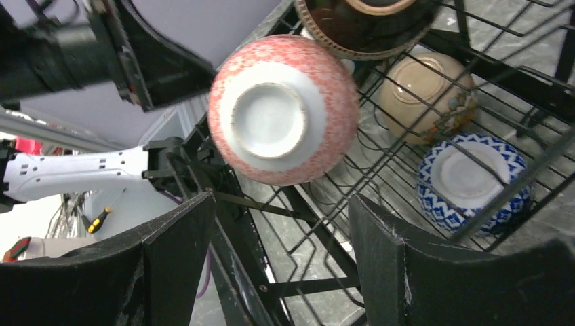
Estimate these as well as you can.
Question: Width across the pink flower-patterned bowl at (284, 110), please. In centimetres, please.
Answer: about 10.2 centimetres

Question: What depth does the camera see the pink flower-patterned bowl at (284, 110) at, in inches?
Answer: about 7.0 inches

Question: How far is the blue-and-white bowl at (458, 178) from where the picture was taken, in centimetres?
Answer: about 29.2 centimetres

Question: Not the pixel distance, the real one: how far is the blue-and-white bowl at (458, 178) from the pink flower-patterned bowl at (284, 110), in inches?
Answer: about 8.2 inches

